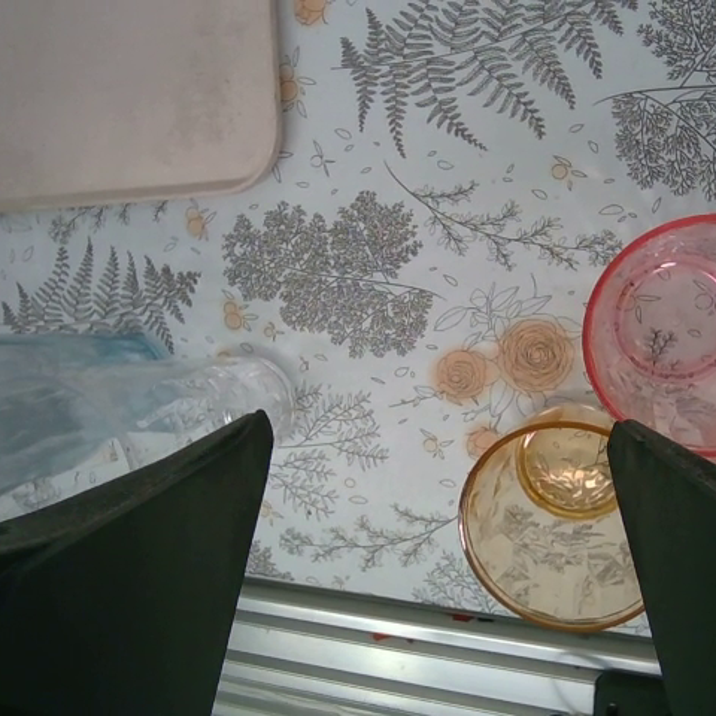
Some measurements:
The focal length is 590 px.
Ranking the objects by how close they appear to the image's bottom edge, closest first, does the pink tumbler at x=712, y=330 rank above the amber tumbler at x=555, y=522?
1: yes
2: no
2: no
To centre the pink tumbler at x=712, y=330 in a zoomed-in view, which direction should the image itself be dragged, left or right?
1: left
2: right
1: left
A puck slides from the pink tumbler at x=712, y=330 horizontally toward the right border of the image. Will it go over the image's central vertical line?
1: no
2: yes
1: no
In pixel coordinates with the origin at the top-left and y increasing downward, which has the smaller y value: the amber tumbler at x=555, y=522 or the pink tumbler at x=712, y=330?
1: the pink tumbler
2: the amber tumbler
1: the pink tumbler
With col = int(2 * x / width), which index would the amber tumbler at x=555, y=522 get, column 0 or column 1?
1: column 1
2: column 0
1: column 1
